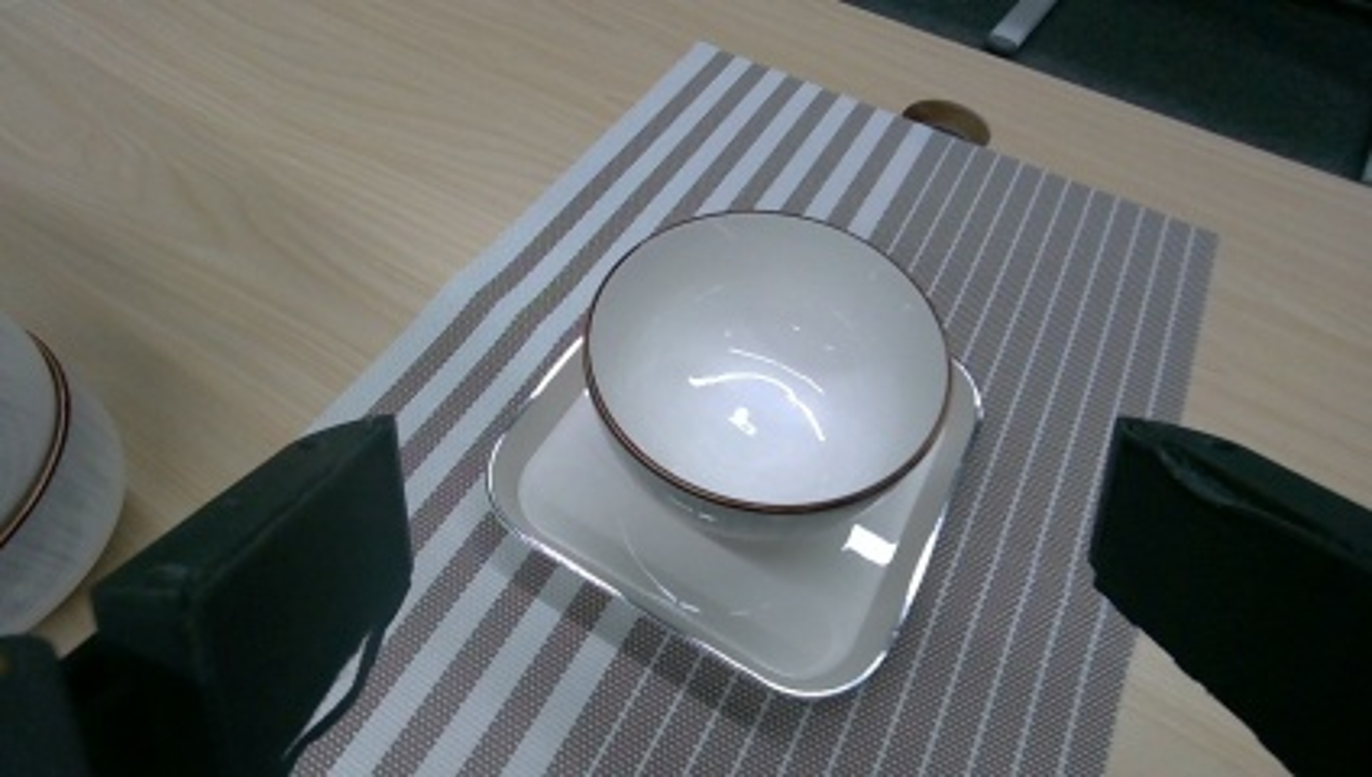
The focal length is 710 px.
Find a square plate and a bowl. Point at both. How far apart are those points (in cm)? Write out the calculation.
Square plate: at (784, 590), depth ~ 24.6 cm
Bowl: at (716, 348), depth ~ 23.6 cm
Offset in the image plane ~ 8.8 cm
Depth offset = 24.6 - 23.6 = 1.0 cm
Total distance = sqrt(offset in the image plane**2 + depth offset**2) = sqrt(8.8**2 + 1.0**2) = 8.9 cm
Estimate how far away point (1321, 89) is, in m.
1.52
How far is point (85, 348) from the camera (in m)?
0.29
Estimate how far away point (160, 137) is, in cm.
36.5
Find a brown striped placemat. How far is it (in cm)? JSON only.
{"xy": [532, 684], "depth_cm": 22.8}
